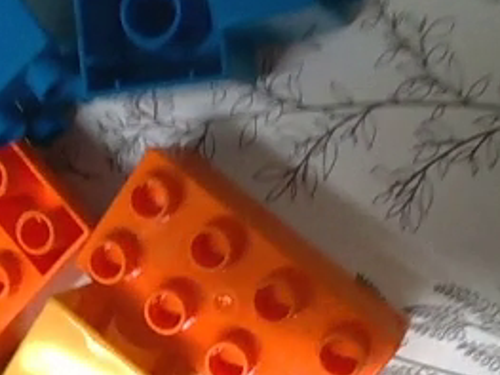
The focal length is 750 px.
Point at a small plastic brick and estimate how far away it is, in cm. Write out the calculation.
Position in the image: (242, 296)
Edge pixels: (188, 358), (289, 229)
Apparent span = √((289 - 188)² + (358 - 229)²) = 164 px
Real span ≈ 3.3 cm
Depth = focal length · real span / apparent span = 750 · 3.3 / 164 = 15.1 cm
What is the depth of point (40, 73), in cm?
14.7
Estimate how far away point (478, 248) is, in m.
0.152
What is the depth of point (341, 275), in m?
0.155
